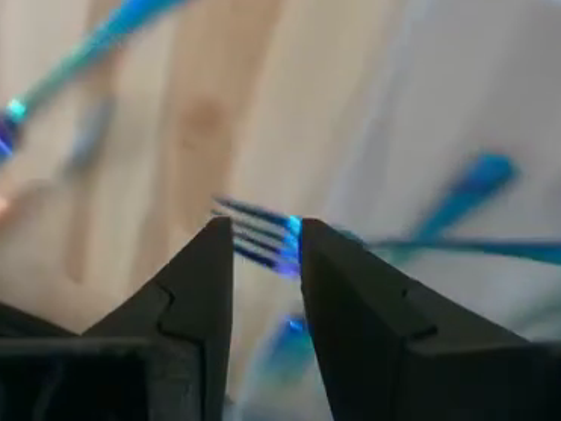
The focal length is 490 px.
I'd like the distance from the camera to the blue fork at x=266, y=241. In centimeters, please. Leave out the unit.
26
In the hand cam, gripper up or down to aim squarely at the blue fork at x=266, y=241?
down
